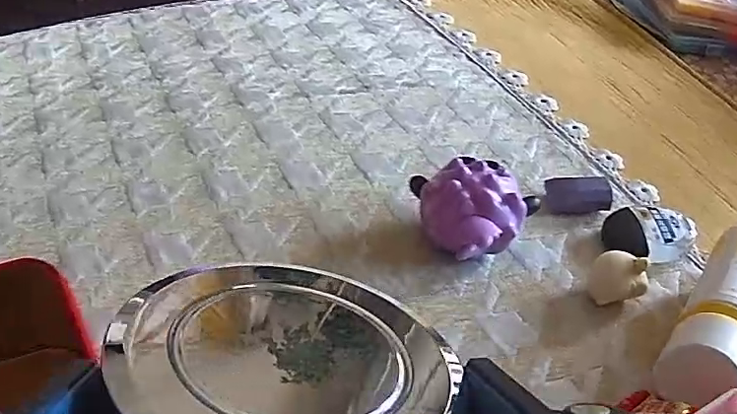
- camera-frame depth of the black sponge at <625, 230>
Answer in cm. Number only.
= 36.2
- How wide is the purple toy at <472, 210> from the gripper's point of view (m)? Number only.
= 0.050
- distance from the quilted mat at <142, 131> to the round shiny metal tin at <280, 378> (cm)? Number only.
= 33.6
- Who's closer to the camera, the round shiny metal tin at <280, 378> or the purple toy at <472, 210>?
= round shiny metal tin
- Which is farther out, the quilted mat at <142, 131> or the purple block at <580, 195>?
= quilted mat
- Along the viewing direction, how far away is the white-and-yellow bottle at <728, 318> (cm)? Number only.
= 26.9
